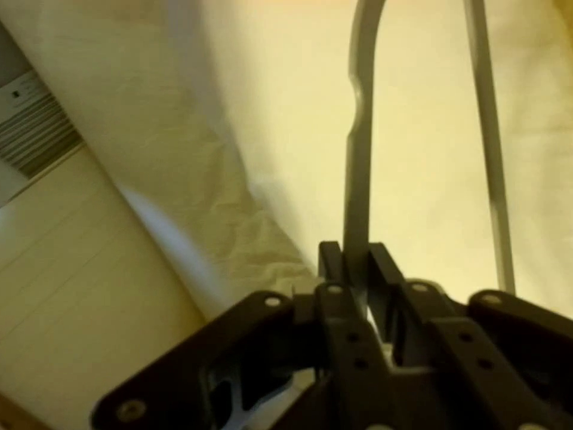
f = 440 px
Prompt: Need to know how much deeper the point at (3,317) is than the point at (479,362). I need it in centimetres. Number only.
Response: 111.1

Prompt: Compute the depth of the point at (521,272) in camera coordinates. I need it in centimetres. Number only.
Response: 37.9

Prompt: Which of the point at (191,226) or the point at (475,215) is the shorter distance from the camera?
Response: point at (475,215)

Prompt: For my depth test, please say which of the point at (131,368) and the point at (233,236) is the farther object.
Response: point at (131,368)

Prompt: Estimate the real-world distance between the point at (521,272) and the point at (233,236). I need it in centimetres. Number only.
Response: 78.0

